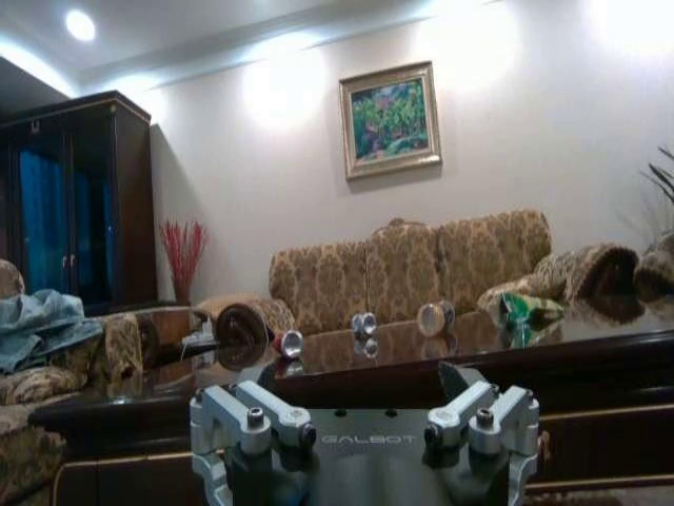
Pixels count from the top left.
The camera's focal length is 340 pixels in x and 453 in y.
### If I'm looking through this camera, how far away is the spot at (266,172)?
118.3 in

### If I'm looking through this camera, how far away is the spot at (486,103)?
109.2 in

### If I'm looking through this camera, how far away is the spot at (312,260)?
102.3 in

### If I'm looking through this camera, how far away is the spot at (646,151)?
101.7 in

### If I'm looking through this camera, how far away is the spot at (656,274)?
59.9 in

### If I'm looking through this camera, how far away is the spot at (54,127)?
111.9 in

